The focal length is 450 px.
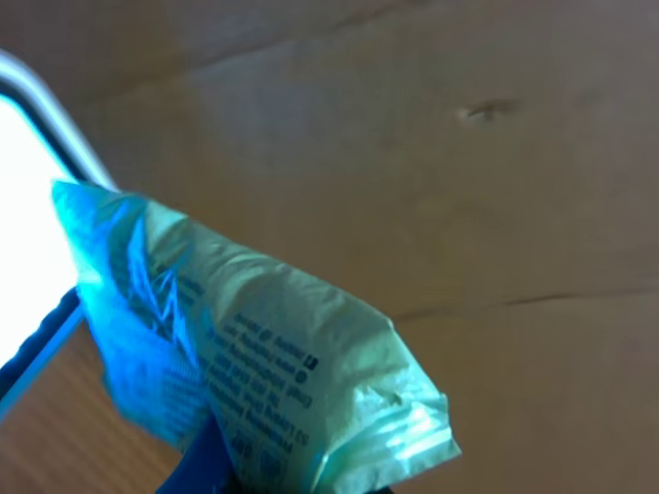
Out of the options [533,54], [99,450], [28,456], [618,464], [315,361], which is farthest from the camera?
[618,464]

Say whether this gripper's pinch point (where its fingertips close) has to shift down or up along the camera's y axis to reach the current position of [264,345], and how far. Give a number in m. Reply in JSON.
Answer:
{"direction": "up", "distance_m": 0.018}

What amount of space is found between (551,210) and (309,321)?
0.522 ft

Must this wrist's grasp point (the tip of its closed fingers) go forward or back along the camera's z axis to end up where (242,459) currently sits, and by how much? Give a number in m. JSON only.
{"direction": "back", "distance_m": 0.026}

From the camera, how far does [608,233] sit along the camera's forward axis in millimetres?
201

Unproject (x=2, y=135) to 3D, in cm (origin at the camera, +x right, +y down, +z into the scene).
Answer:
(-9.0, -3.1, 11.3)

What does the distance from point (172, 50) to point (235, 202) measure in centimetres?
7.0

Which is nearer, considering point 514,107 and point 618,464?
point 514,107

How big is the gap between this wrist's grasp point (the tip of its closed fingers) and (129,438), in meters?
0.207

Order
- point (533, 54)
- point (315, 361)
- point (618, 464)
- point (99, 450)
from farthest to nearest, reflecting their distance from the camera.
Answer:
point (618, 464)
point (99, 450)
point (533, 54)
point (315, 361)

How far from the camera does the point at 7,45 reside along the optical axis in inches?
6.94

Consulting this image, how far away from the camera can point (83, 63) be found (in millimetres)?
178

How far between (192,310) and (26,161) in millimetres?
83

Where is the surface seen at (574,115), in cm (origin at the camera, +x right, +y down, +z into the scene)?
(9.2, -4.9, 17.7)

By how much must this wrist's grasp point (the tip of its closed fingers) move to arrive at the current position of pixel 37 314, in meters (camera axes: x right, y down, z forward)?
(-0.077, -0.014, 0.030)

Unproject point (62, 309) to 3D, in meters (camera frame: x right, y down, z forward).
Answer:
(-0.084, 0.020, 0.132)

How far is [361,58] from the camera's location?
0.172 metres

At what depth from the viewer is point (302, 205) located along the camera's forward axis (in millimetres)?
206

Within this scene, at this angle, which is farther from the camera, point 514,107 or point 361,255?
point 361,255

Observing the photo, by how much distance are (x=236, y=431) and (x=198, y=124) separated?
0.153 meters

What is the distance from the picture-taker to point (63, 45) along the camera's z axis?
0.175 metres

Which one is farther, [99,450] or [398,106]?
[99,450]

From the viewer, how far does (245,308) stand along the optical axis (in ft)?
0.249

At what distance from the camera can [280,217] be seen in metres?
0.210

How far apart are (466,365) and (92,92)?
0.229 meters

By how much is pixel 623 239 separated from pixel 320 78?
14.5 centimetres

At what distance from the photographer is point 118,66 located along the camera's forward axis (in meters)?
0.178
